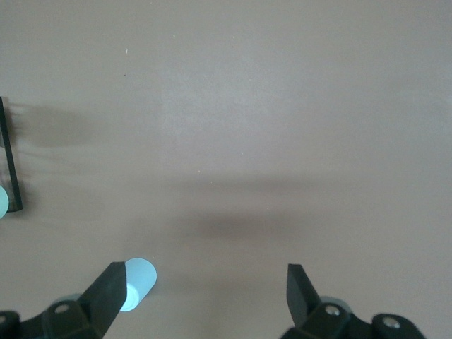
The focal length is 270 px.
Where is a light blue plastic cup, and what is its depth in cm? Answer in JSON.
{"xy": [140, 271], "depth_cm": 53.1}
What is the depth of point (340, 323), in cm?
9.8
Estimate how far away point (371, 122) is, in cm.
52.0
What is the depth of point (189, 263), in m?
0.56
